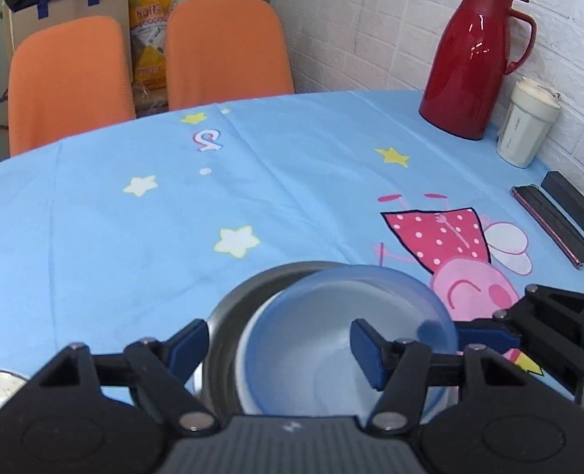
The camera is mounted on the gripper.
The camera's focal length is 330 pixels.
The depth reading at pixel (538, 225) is 0.35 meters.
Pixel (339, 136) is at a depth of 0.43 meters.
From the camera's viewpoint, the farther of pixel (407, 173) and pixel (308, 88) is pixel (308, 88).
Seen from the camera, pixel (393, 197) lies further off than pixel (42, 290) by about 0.13 meters.
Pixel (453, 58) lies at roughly 0.44 meters from the camera.
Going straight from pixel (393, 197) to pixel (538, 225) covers 0.22 meters.
